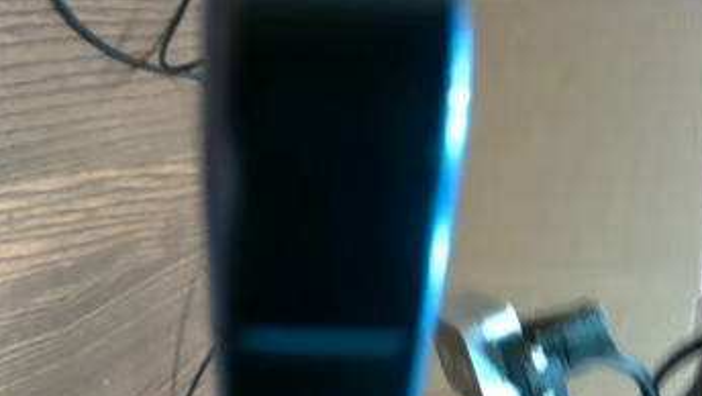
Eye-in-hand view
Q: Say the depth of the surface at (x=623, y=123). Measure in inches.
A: approx. 35 in
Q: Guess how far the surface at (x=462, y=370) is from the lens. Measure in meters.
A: approx. 0.26 m
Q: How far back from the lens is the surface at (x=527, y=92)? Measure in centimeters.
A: approx. 91 cm
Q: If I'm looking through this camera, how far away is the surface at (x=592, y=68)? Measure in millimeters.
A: approx. 885 mm
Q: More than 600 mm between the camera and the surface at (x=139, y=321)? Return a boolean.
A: false
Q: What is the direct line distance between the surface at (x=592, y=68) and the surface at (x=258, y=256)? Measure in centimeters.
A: approx. 91 cm
